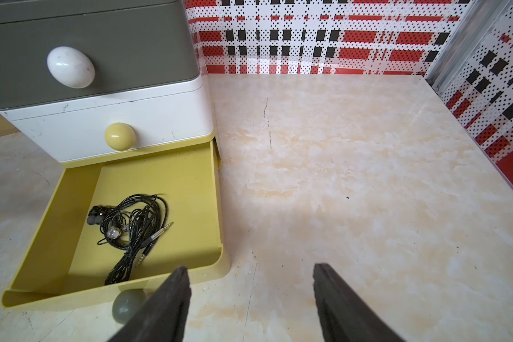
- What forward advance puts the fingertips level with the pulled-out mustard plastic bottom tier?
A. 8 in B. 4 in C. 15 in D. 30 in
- B.
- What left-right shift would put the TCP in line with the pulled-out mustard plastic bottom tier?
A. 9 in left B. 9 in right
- A.
